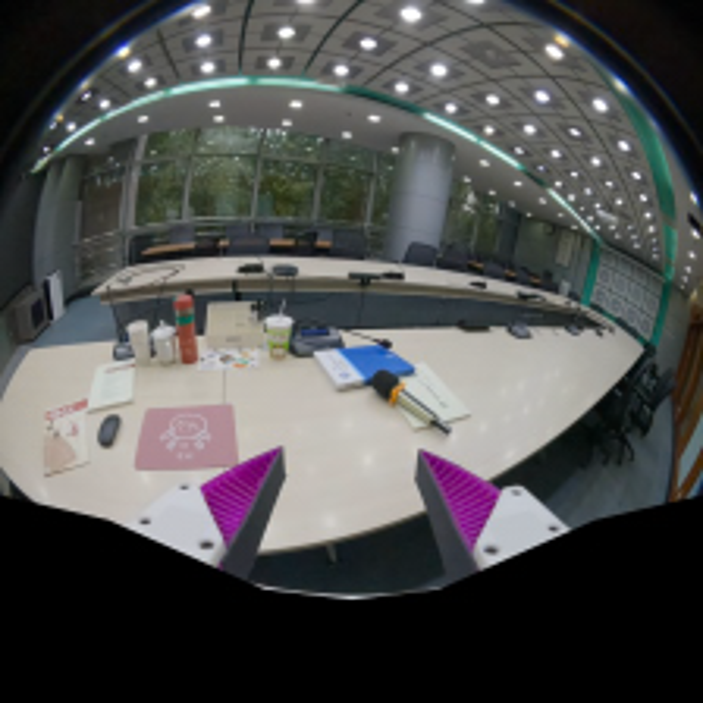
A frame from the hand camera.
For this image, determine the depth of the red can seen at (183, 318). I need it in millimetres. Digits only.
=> 732
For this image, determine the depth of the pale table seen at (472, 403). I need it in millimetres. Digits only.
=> 829
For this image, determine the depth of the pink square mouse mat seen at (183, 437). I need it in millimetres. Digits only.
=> 530
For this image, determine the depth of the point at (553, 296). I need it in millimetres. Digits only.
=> 4086
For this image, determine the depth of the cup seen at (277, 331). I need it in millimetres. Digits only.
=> 853
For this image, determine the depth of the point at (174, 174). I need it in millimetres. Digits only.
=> 3483
